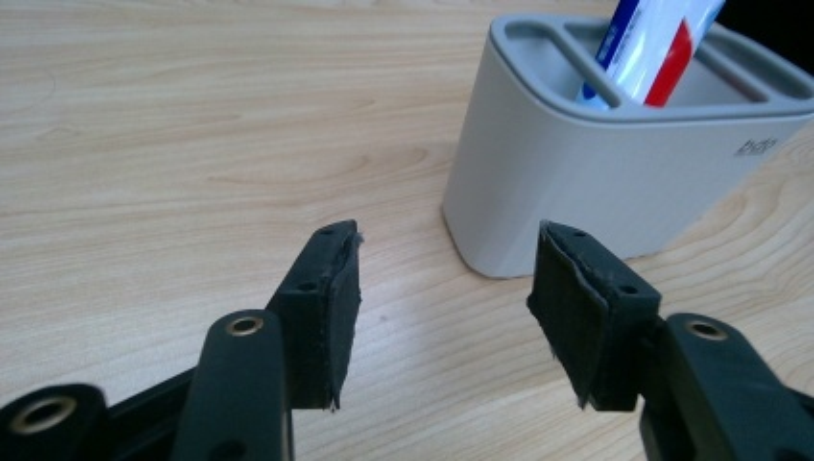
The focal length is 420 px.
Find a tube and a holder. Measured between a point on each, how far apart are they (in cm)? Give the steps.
Tube: at (646, 47), depth ≈ 18.6 cm
Holder: at (584, 183), depth ≈ 17.4 cm
Offset across the image ≈ 7.1 cm
Depth offset = 18.6 - 17.4 = 1.2 cm
Total distance = √(offset across the image² + depth offset²) = √(7.1² + 1.2²) = 7.2 cm
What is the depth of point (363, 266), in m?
0.226
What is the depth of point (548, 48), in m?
0.194
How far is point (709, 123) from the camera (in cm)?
16.1
